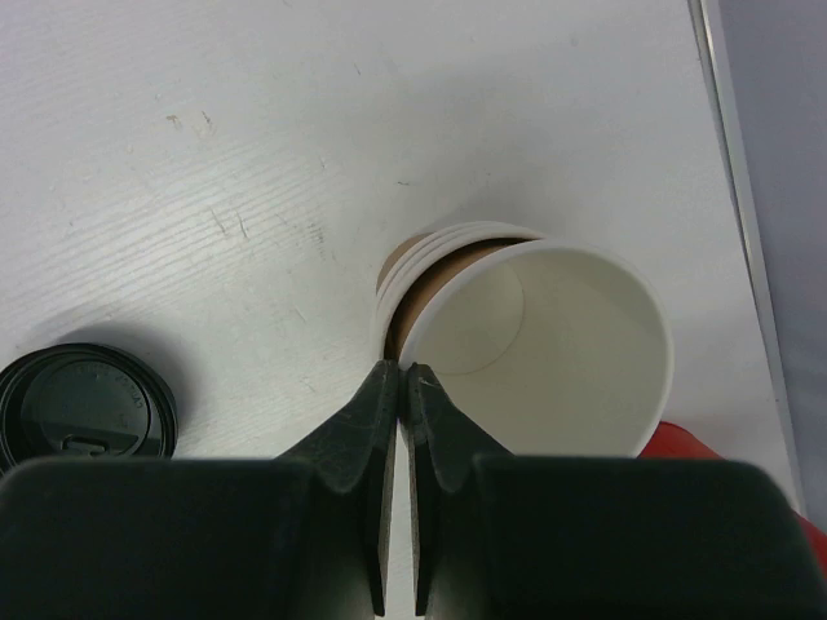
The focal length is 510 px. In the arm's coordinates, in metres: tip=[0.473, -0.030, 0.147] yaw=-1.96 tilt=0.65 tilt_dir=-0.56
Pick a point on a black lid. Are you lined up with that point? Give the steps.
Black lid: at (73, 399)
Where the gripper would land if lowered straight down: (370, 286)
Offset right in the picture ≈ -0.157 m
Offset up in the picture ≈ -0.055 m
Picture right, in the arm's axes = (cos(yaw), sin(yaw)) = (cos(-1.96), sin(-1.96)) = (-0.379, -0.925)
Picture up, in the arm's axes = (-sin(yaw), cos(yaw)) = (0.925, -0.379)
Move = offset right · picture right + offset up · picture up = -0.157 · (-0.379, -0.925) + (-0.055) · (0.925, -0.379) = (0.009, 0.166) m
New position = tip + move = (0.473, -0.030) + (0.009, 0.166) = (0.482, 0.136) m
Distance to move = √(0.009² + 0.166²) = 0.166 m
Lined up (within 0.02 m)? 0.166 ≥ 0.02, so no
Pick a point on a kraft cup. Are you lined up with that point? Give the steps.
Kraft cup: at (544, 336)
Where the gripper would land if lowered straight down: (370, 286)
Offset right in the picture ≈ 0.066 m
Offset up in the picture ≈ -0.006 m
Picture right, in the arm's axes = (cos(yaw), sin(yaw)) = (cos(-1.96), sin(-1.96)) = (-0.379, -0.925)
Picture up, in the arm's axes = (-sin(yaw), cos(yaw)) = (0.925, -0.379)
Move = offset right · picture right + offset up · picture up = 0.066 · (-0.379, -0.925) + (-0.006) · (0.925, -0.379) = (-0.031, -0.059) m
New position = tip + move = (0.473, -0.030) + (-0.031, -0.059) = (0.442, -0.089) m
Distance to move = √((-0.031)² + (-0.059)²) = 0.067 m
Lined up (within 0.02 m)? 0.067 ≥ 0.02, so no
